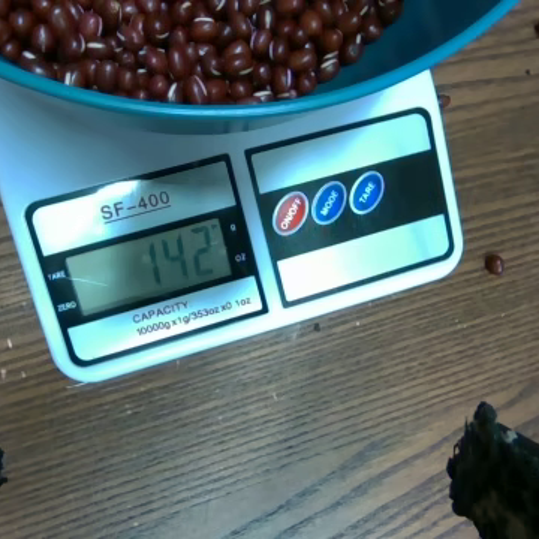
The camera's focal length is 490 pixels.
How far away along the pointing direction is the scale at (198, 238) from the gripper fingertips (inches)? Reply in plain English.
The approach-axis offset between the TCP and the scale at (198, 238) is 3.2 in.
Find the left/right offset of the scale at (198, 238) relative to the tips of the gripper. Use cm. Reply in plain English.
The sideways correction needed to align the end effector with the scale at (198, 238) is 1.3 cm left.
